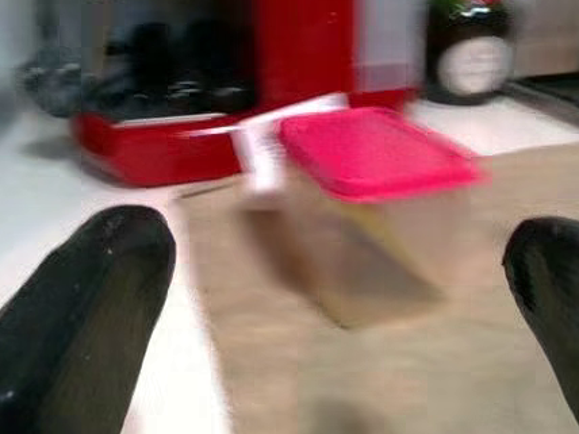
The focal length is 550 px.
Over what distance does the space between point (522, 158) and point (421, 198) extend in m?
0.220

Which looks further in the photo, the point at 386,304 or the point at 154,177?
the point at 154,177

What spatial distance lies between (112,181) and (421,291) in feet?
0.761

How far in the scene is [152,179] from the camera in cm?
36.0

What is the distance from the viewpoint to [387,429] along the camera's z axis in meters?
0.177

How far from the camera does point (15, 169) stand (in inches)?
15.92

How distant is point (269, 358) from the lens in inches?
8.25

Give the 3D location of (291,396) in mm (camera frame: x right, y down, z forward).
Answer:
(1, 61, 192)

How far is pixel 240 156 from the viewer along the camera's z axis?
1.207 feet

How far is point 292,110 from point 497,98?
27.4 centimetres

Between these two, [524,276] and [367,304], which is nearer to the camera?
[524,276]

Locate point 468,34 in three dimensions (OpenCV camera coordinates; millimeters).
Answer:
(165, -167, 492)

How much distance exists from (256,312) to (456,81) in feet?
1.194

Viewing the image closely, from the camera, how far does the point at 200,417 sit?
0.187 m

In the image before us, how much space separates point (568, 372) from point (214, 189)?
28.0cm

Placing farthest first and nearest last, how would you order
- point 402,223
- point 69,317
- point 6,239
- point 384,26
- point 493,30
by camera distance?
point 493,30, point 384,26, point 6,239, point 402,223, point 69,317

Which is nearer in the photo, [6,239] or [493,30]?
[6,239]

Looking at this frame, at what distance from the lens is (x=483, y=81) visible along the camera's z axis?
0.512 metres

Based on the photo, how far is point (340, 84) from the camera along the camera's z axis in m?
0.370

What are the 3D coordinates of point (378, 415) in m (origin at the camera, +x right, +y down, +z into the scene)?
(0.029, 0.064, 0.182)

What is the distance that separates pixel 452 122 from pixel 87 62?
30.5 cm

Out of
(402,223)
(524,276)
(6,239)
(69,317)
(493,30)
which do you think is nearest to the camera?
(69,317)

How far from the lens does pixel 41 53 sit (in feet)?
1.205
